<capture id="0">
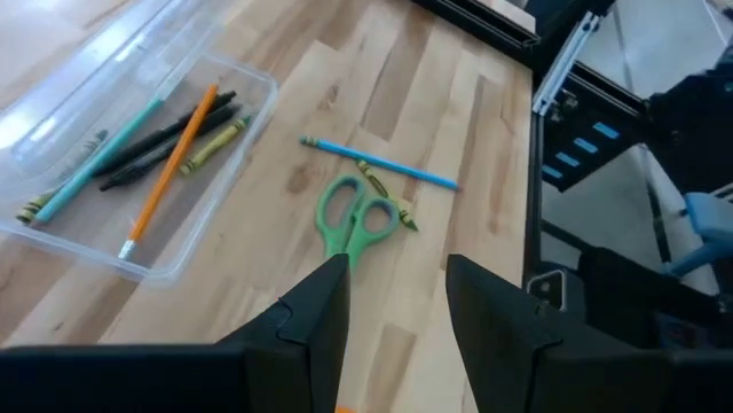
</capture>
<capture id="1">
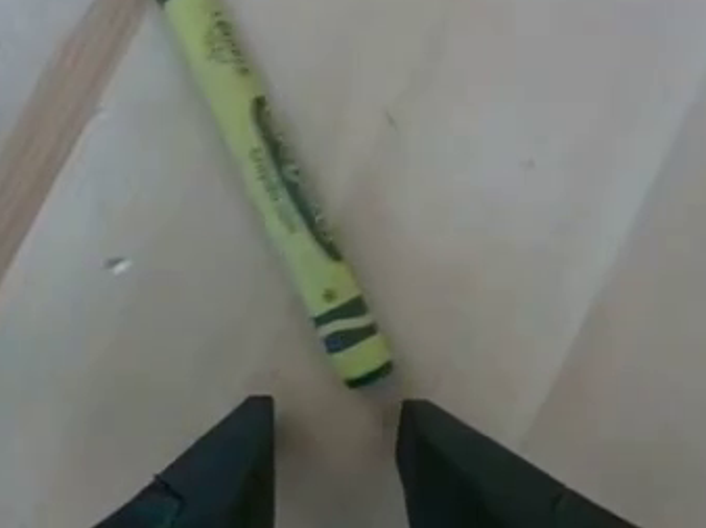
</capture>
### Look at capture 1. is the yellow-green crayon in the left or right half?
left

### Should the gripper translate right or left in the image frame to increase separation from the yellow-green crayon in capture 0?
right

